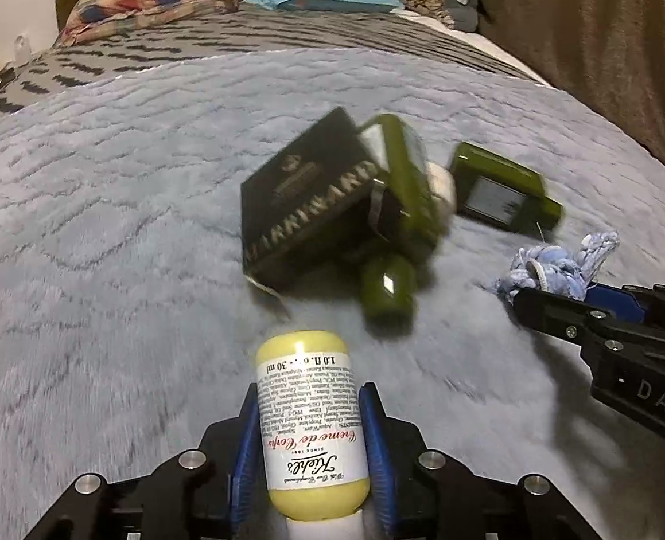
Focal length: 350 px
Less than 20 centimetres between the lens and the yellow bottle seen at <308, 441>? Yes.
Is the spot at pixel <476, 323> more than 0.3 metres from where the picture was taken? No.
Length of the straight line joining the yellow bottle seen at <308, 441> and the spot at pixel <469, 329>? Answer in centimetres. 10
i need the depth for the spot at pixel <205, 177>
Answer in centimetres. 22
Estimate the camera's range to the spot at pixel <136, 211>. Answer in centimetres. 19
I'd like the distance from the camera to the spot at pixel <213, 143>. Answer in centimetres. 25
